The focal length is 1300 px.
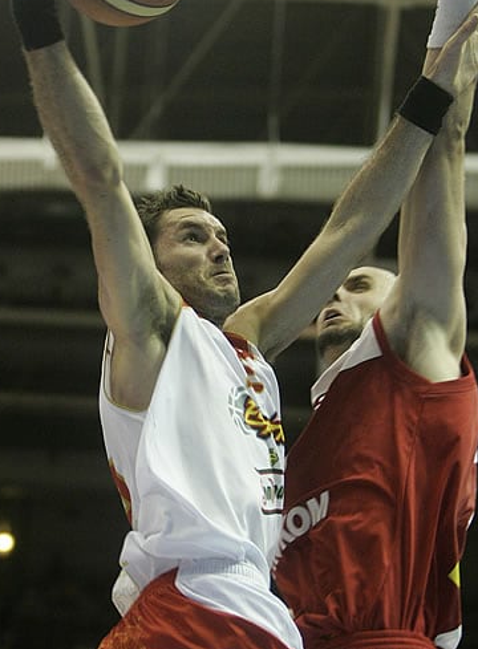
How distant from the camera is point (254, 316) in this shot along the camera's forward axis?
14.2 ft

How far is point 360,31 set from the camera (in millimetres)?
15149

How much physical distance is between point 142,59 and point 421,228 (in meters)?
12.2

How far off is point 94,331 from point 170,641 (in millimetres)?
16976

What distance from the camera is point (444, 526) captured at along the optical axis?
4.08 m

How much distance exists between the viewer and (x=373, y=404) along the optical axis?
13.5 ft

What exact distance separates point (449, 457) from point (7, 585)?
20.0 meters

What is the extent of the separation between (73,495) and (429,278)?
1935 centimetres

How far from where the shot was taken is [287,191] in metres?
11.5

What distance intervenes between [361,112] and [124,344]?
13521mm

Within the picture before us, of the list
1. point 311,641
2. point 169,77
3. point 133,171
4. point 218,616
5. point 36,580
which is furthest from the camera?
point 36,580

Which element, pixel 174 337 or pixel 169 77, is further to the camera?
pixel 169 77

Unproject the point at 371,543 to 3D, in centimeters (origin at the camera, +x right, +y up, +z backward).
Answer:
(39, -65, -388)

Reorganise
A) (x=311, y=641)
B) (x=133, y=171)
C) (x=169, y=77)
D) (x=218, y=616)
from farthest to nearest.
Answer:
1. (x=169, y=77)
2. (x=133, y=171)
3. (x=311, y=641)
4. (x=218, y=616)

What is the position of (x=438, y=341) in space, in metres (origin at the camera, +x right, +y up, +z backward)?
(0.63, -0.05, -4.14)

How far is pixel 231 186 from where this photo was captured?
11.7m

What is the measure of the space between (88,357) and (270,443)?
56.4ft

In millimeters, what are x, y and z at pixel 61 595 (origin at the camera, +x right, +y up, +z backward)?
(-2975, -4544, -21916)

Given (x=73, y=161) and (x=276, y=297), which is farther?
(x=276, y=297)

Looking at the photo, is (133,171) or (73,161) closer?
(73,161)

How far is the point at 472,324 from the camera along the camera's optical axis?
708 inches

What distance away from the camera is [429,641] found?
13.0ft

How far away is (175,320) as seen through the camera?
141 inches
